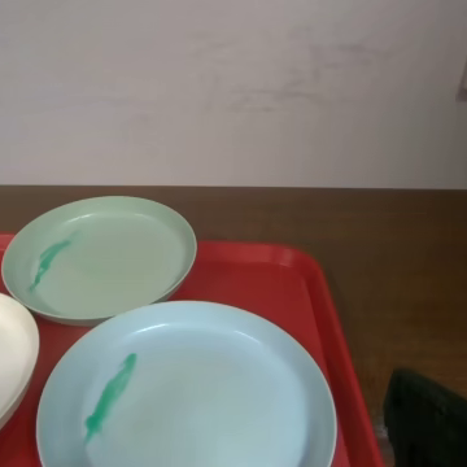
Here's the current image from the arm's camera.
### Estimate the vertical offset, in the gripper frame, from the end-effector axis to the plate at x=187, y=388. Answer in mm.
152 millimetres down

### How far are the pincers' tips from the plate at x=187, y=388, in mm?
215 millimetres

